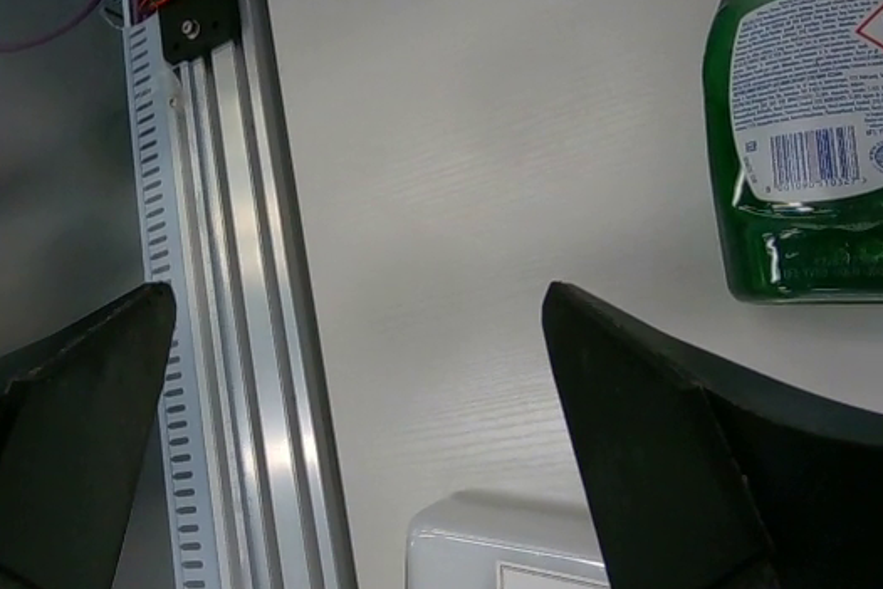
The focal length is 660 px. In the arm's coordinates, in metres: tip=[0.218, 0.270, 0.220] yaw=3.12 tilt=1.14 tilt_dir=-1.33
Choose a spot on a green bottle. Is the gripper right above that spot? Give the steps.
Green bottle: pixel (799, 56)
Where the gripper would land: (566, 323)
Offset right in the picture ~ 0.106 m
Offset up in the picture ~ 0.094 m
Picture right, in the arm's axes = (cos(yaw), sin(yaw)) = (cos(3.12), sin(3.12)) = (-1.000, 0.022)
Picture up, in the arm's axes = (-sin(yaw), cos(yaw)) = (-0.022, -1.000)
Move = offset right * picture right + offset up * picture up = 0.106 * (-1.000, 0.022) + 0.094 * (-0.022, -1.000) = (-0.108, -0.092) m
Goal = tip + move = (0.218, 0.270) + (-0.108, -0.092) = (0.110, 0.178) m
Distance to move = sqrt((-0.108)**2 + (-0.092)**2) = 0.142 m
Lined up (within 0.02 m)? 0.142 >= 0.02, so no
